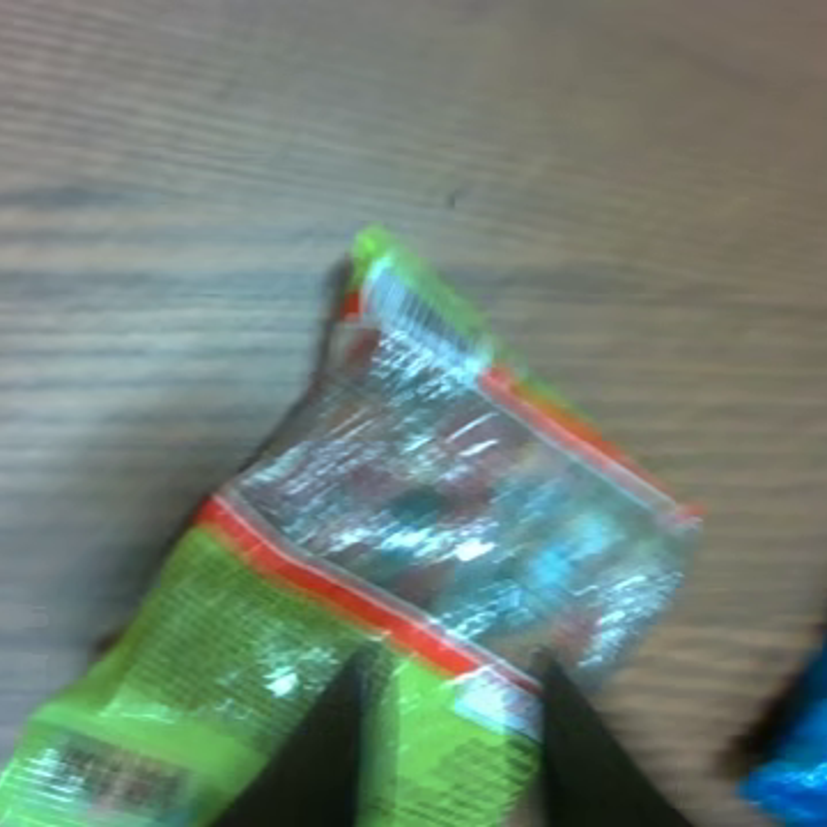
Which way, and how far, should the hand shift sideways to be centered on the green snack packet at 437,527 (millimeters)? No need to be exact. Number only. Positive means right. Answer: -3
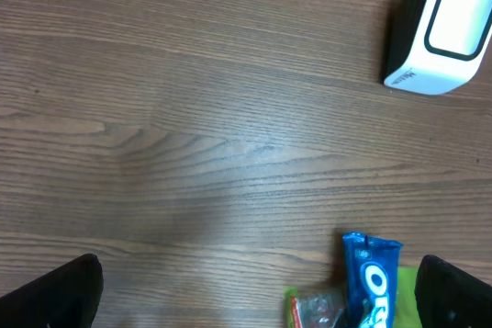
Which way, and how far, should the hand shift sideways to be centered on the blue wrapper at 373,253 (millimeters)? No need to be exact. Number only. Positive means right. Answer: +133
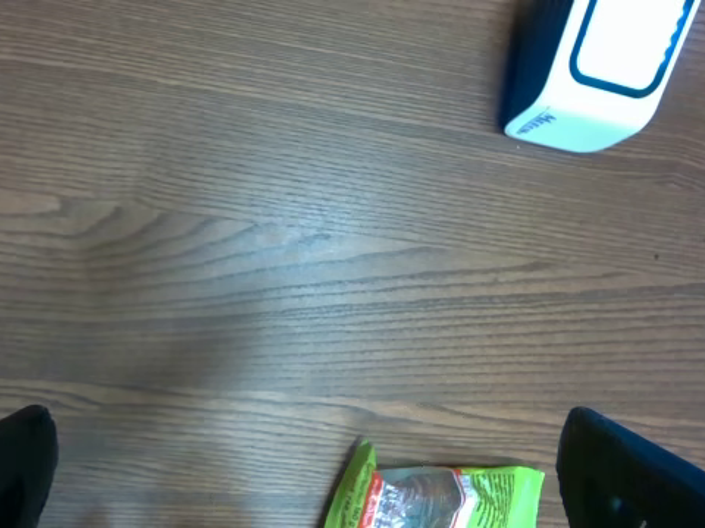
Which way, and how far, should the hand shift sideways to be centered on the packet at 413,497 (millimeters)? No need to be exact. Number only. Count right as positive. Answer: +86
